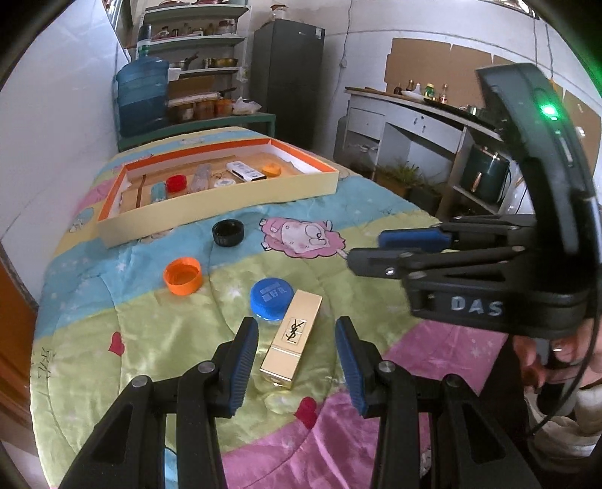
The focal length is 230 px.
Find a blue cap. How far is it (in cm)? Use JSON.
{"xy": [272, 294], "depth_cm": 14.9}
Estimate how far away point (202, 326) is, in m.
0.140
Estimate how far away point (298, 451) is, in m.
0.088
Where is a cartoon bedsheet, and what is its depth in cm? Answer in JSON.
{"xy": [109, 319], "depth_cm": 12.7}
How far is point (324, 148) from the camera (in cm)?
232.0
